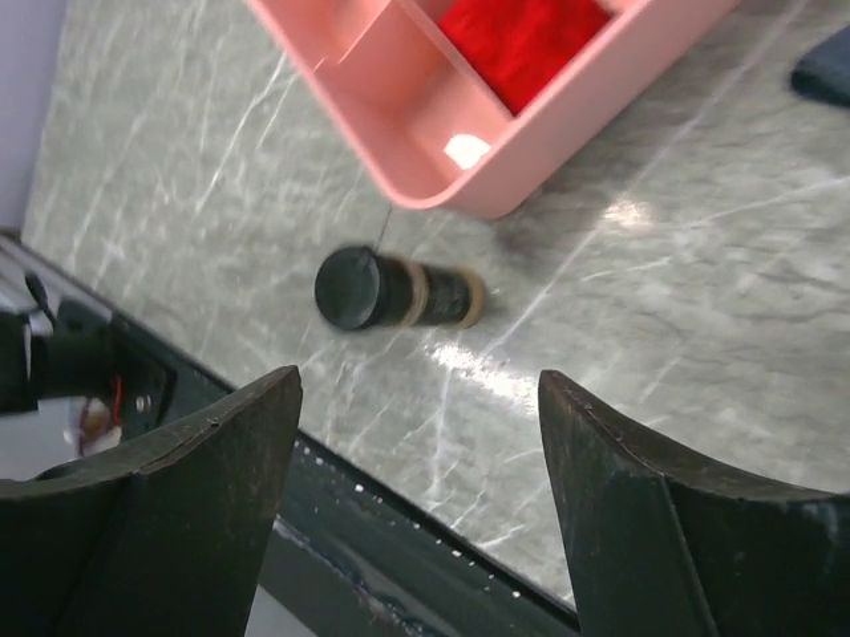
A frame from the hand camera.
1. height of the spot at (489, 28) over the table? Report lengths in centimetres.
6.1 cm
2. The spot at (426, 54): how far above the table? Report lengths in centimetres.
2.2 cm
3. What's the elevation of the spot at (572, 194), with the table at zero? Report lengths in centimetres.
0.0 cm
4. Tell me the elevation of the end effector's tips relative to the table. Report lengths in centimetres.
15.9 cm
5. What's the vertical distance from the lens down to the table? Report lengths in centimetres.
28.7 cm
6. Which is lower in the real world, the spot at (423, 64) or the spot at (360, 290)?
the spot at (423, 64)
